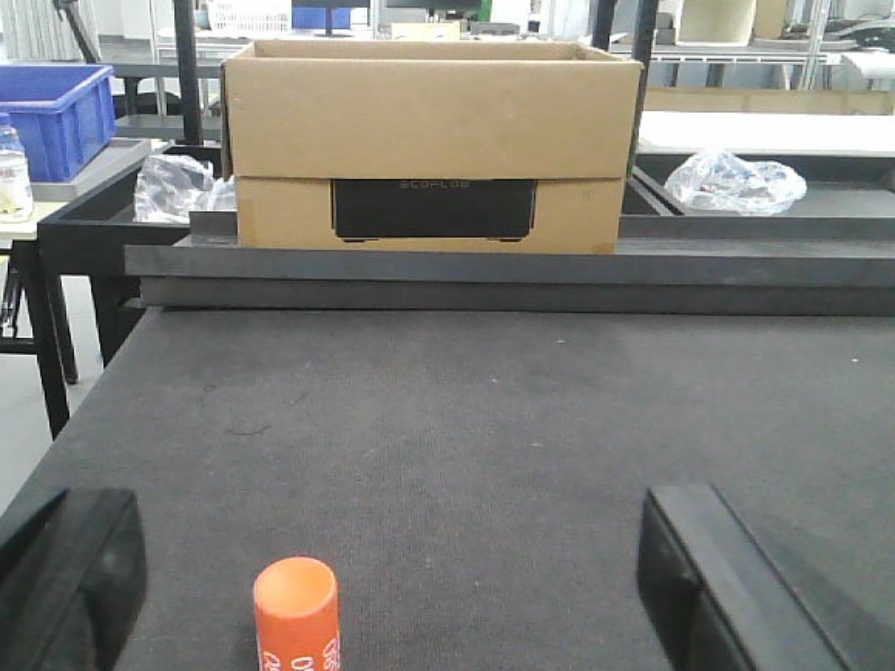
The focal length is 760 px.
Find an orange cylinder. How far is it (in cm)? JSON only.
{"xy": [297, 637], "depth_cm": 40.1}
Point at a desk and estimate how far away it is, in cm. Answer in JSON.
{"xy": [525, 426], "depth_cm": 70.5}
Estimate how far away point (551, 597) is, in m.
0.515
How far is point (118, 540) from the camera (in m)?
0.097
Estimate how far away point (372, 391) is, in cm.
75.9
